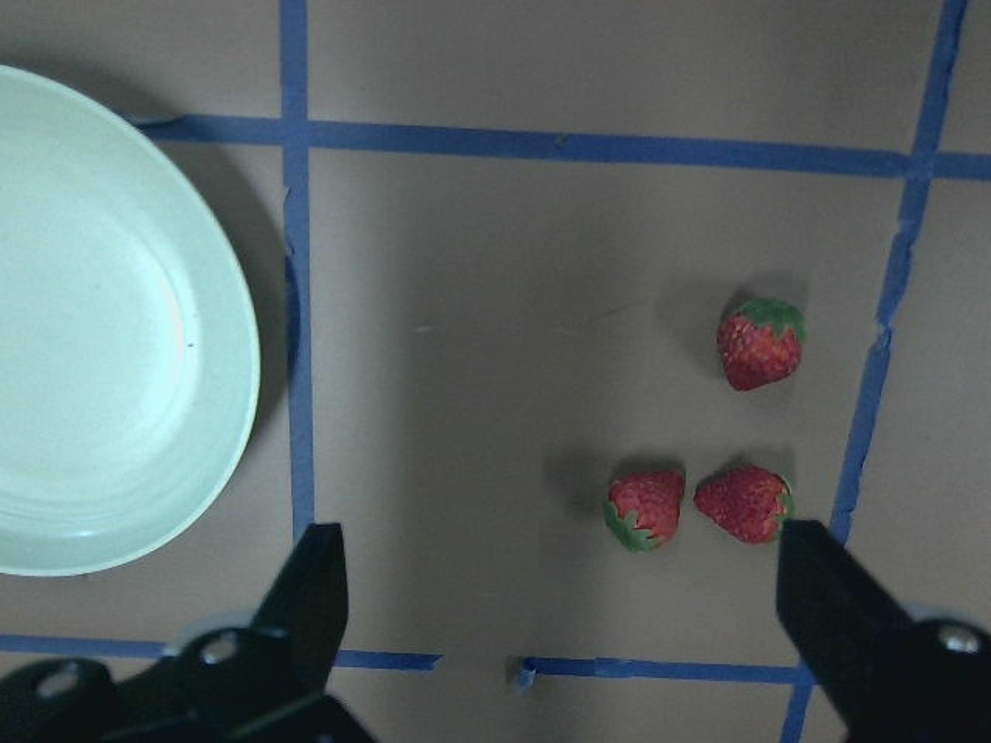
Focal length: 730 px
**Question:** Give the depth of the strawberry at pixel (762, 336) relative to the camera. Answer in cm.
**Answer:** approximately 26.4 cm

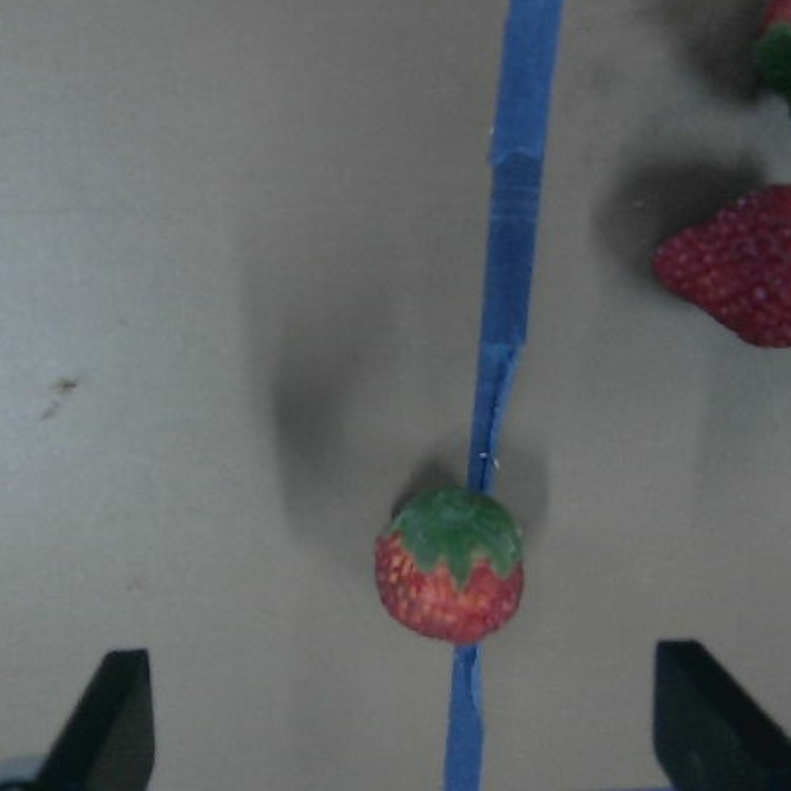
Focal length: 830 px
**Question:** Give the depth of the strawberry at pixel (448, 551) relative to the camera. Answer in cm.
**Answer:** approximately 16.6 cm

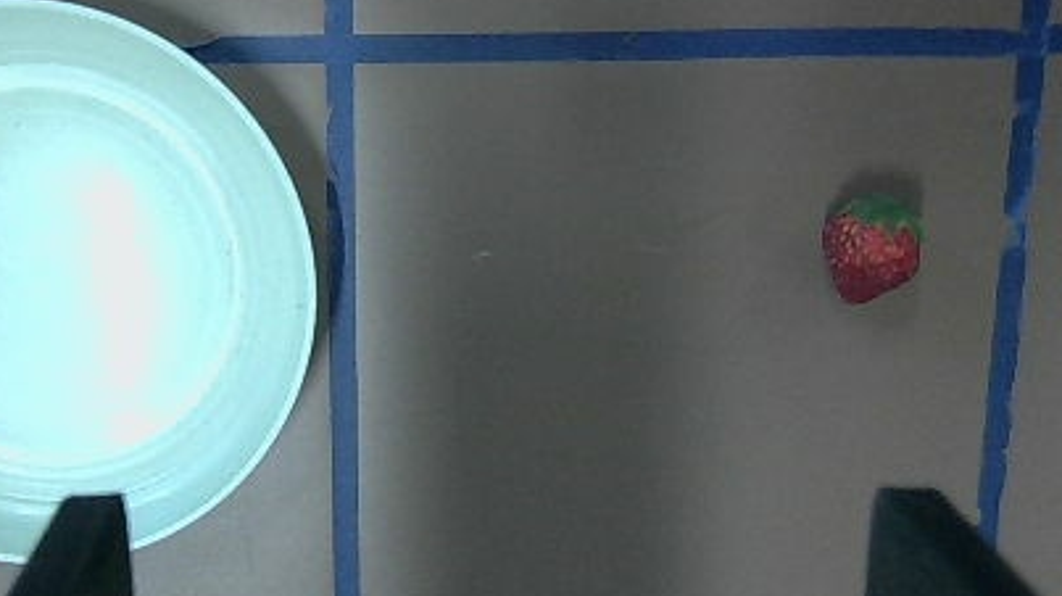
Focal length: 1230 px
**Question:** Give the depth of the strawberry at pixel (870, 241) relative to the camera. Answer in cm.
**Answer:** approximately 40.6 cm

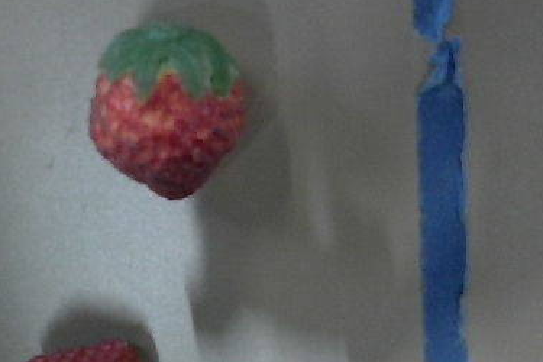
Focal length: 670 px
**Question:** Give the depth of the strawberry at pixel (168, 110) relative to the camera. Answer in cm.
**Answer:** approximately 12.3 cm

